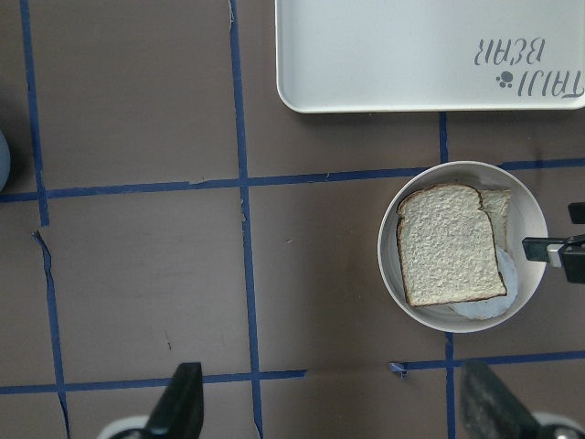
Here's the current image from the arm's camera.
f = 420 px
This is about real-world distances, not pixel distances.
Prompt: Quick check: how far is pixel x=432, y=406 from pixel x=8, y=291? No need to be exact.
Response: About 54 centimetres.

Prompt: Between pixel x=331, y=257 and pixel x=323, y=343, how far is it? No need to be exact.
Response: About 11 centimetres.

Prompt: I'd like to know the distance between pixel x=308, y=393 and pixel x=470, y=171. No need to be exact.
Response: About 33 centimetres.

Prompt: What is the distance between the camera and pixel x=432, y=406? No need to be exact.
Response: About 53 centimetres.

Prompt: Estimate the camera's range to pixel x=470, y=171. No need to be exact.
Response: About 49 centimetres.

